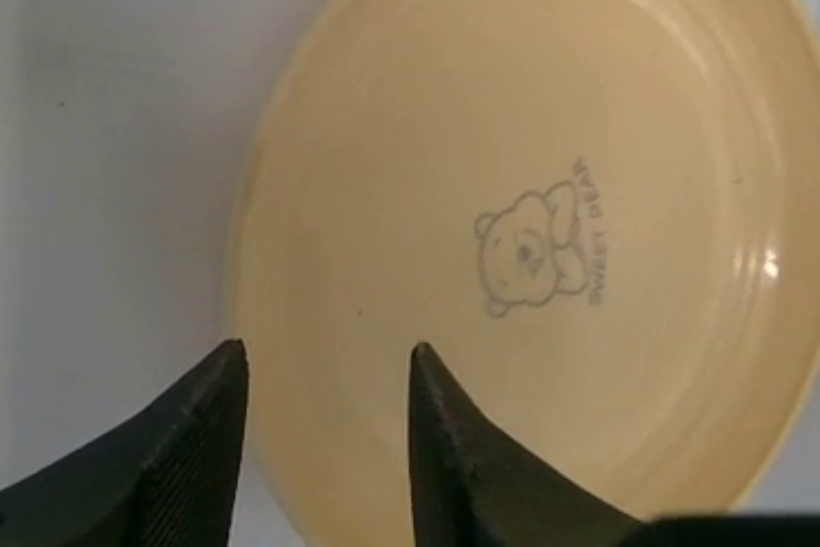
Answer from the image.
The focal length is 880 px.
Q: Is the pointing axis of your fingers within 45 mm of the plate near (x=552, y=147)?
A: No.
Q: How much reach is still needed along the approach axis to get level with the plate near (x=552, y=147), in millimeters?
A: Roughly 101 mm.
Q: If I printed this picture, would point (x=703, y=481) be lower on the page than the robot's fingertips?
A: Yes.
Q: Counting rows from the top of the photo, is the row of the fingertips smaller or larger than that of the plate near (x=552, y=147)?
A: Larger.
